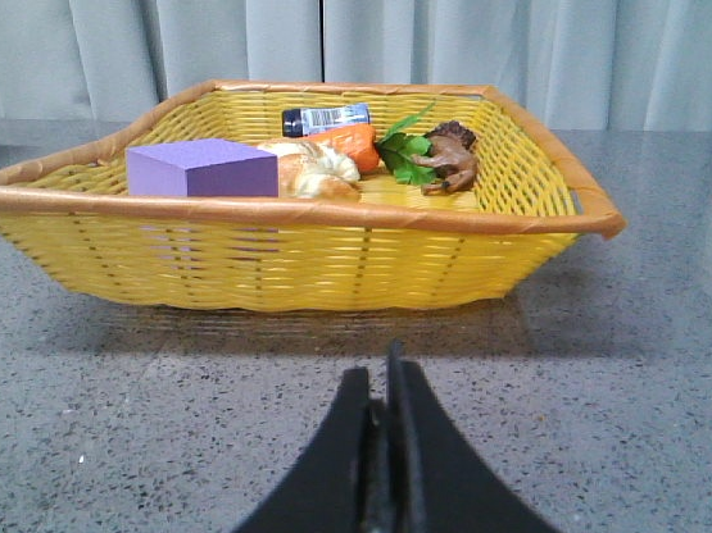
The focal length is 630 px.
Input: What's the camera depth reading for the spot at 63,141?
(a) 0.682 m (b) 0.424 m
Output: (a)
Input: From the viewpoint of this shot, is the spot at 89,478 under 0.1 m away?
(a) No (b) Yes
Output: (a)
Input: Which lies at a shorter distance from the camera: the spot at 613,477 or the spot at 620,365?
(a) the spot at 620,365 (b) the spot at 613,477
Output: (b)
